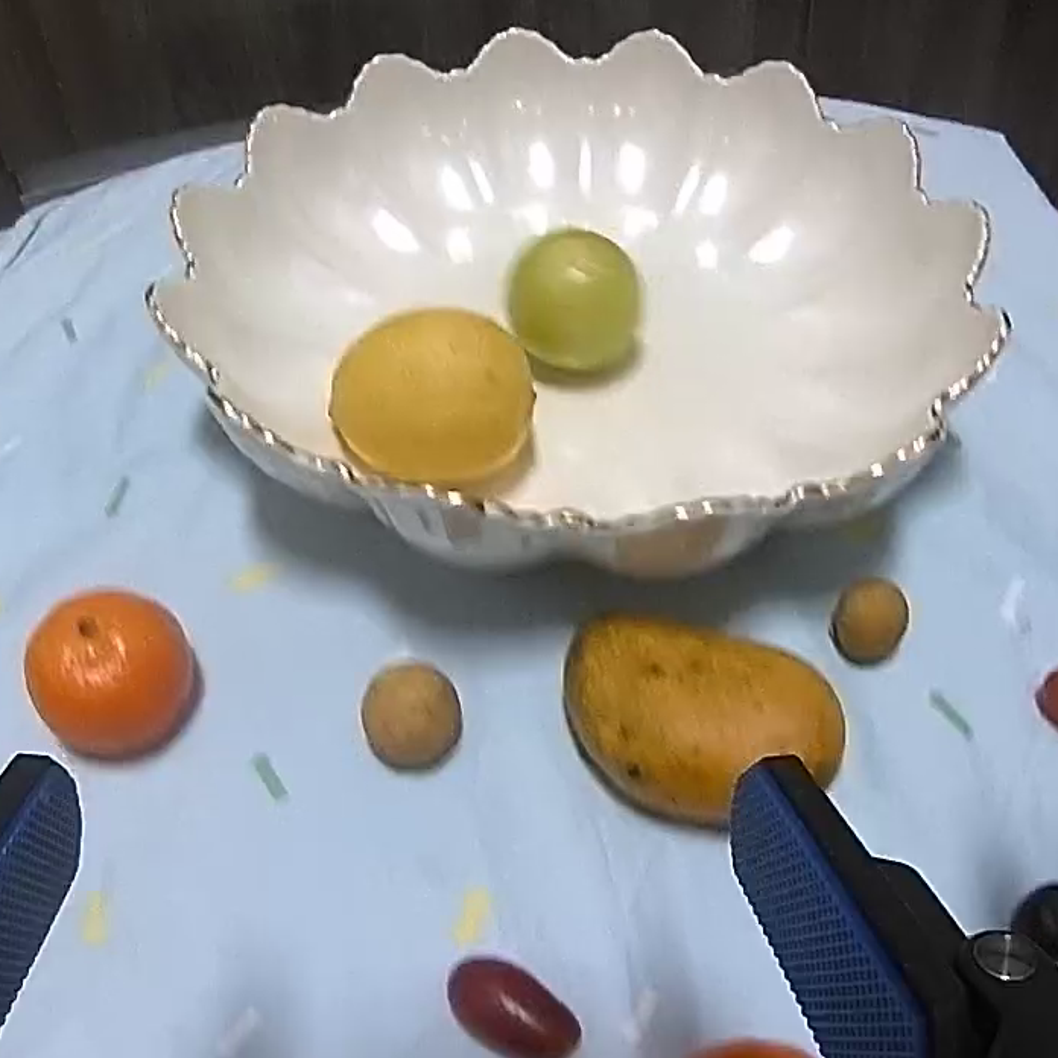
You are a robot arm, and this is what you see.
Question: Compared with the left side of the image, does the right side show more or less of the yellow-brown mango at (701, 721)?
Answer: More.

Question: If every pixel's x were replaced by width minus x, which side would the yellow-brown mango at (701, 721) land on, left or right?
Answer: Left.

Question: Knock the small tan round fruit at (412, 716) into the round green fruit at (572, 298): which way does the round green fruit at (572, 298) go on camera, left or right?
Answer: Right.

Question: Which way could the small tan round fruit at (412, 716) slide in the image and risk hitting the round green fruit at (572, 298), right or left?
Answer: Right.

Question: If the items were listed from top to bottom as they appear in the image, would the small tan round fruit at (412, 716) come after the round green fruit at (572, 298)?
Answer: Yes.

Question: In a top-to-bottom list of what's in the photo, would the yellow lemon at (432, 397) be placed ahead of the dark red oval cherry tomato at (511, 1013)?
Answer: Yes.

